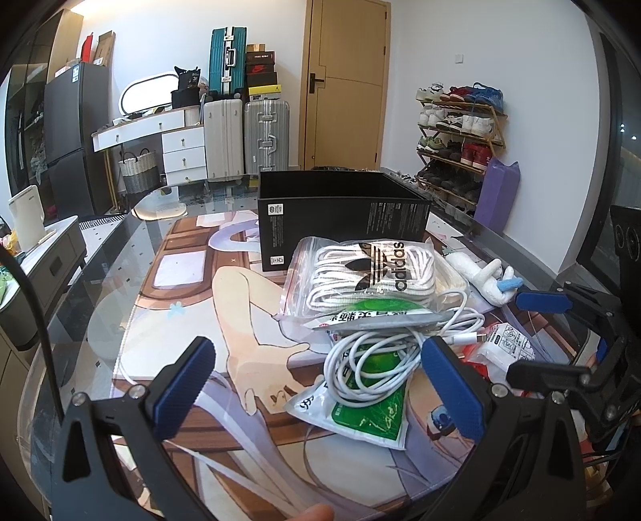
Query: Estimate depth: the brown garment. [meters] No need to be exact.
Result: Not in view.
Query: how far away is the open black box from the camera in this shot
[meters] No need to be exact.
Result: 0.2m.
Query: Going by depth from the camera, is the white plush toy the nearer one relative to the spot at pixel 190,148?
Result: Yes.
